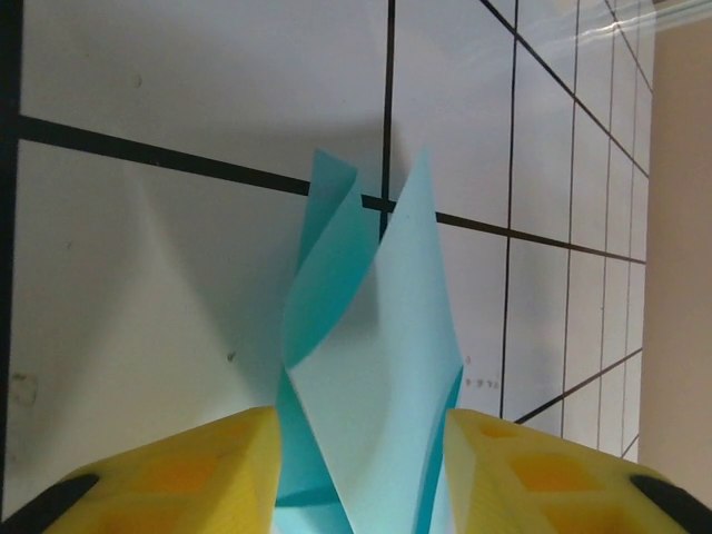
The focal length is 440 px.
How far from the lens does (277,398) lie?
0.114 meters

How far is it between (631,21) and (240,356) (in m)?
0.501

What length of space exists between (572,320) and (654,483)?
0.264 metres

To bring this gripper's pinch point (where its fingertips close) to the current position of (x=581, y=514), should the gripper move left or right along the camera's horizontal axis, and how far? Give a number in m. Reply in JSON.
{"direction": "right", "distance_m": 0.029}

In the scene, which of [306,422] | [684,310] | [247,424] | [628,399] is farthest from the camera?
[684,310]

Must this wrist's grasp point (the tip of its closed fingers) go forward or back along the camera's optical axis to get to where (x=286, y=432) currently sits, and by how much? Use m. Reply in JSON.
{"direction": "forward", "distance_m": 0.023}

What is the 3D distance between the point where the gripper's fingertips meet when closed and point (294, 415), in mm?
31

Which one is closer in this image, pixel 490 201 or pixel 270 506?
pixel 270 506

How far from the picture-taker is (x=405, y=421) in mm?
155

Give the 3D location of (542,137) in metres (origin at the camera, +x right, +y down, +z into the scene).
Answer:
(0.107, -0.075, 0.250)

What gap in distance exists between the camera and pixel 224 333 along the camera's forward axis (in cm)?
10.2

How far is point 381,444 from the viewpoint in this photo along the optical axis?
0.145 m

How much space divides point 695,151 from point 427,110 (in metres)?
0.536

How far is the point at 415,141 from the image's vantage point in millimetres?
157

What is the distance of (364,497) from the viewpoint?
138 mm

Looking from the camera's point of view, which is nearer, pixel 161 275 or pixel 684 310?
pixel 161 275

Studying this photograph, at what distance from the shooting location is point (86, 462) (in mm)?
81

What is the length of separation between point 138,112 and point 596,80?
0.356 meters

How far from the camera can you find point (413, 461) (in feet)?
0.519

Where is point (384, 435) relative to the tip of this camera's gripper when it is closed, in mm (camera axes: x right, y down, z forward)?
(9, 21, 52)

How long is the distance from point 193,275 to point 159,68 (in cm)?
4.3

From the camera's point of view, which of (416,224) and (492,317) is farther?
(492,317)

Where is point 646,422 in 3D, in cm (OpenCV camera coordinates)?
(36.7, 19.1, 54.6)

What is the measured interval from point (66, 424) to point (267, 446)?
0.119 feet

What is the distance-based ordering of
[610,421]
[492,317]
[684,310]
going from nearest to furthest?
[492,317] < [610,421] < [684,310]

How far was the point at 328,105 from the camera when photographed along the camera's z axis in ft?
0.410

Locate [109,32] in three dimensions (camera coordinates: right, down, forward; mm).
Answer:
(-46, -45, 82)
